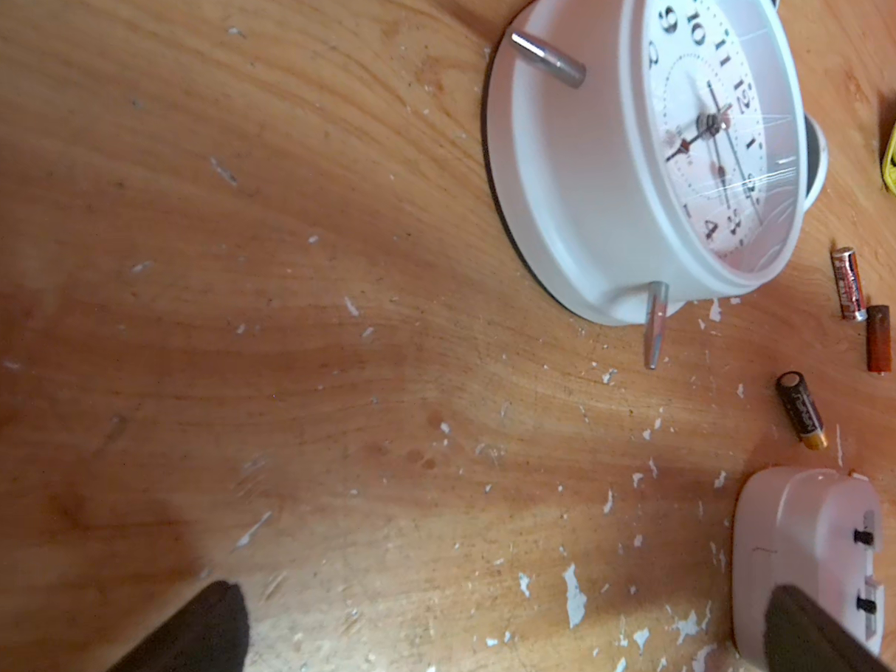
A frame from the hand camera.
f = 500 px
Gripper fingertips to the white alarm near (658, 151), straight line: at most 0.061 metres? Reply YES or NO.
NO.
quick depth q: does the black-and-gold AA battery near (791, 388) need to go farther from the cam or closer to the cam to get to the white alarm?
Closer.
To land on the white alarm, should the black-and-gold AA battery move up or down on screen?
Up.
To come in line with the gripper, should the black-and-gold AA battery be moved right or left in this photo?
Left.
